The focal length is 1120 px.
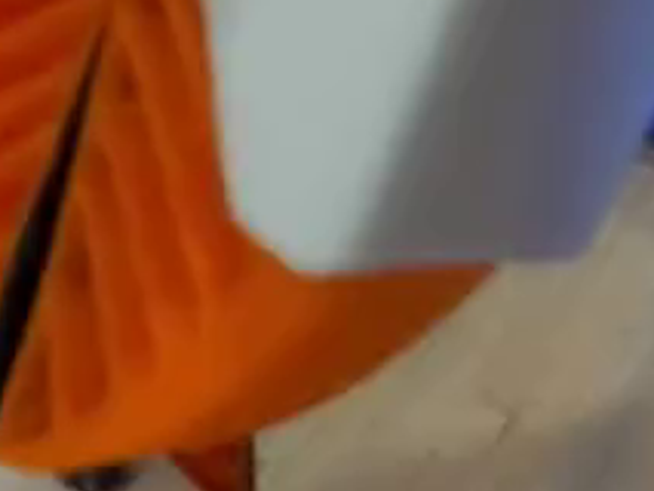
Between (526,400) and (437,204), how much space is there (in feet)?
1.018

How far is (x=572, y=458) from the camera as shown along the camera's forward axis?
37.6cm

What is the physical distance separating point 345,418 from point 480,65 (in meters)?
0.298

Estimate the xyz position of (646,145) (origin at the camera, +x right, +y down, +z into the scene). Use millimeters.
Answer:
(145, -46, 524)

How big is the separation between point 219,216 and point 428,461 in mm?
270

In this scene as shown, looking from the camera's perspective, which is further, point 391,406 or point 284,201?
point 391,406

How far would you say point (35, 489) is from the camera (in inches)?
4.94

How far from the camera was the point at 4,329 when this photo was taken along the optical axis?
14.2 cm

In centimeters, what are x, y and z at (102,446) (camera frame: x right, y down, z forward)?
(-2.5, 2.3, 12.5)

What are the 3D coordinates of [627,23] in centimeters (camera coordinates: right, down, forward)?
(2.5, -1.8, 9.3)

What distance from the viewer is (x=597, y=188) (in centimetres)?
10.4

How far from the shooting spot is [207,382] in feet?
0.368

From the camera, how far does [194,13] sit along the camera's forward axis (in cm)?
11.2

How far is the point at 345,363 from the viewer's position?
0.112m

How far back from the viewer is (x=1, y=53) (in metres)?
0.142

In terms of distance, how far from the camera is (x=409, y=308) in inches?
4.26

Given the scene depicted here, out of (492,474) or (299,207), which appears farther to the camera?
(492,474)

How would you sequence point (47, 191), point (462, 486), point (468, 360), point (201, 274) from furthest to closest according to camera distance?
point (468, 360) > point (462, 486) > point (47, 191) > point (201, 274)

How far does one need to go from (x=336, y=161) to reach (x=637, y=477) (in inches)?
12.26

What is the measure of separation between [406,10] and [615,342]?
1.165ft

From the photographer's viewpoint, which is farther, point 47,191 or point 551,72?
point 47,191

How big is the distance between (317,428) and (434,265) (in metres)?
0.278

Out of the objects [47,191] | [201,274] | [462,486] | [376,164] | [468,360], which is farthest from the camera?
[468,360]
